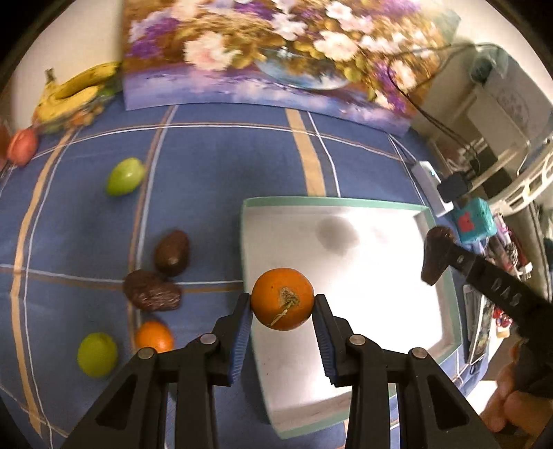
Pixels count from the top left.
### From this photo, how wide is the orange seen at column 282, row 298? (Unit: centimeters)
3.3cm

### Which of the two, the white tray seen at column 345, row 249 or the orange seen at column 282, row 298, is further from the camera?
the white tray

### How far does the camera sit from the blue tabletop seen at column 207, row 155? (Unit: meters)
0.242m

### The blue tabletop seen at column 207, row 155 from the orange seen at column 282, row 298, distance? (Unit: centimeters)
21.8cm

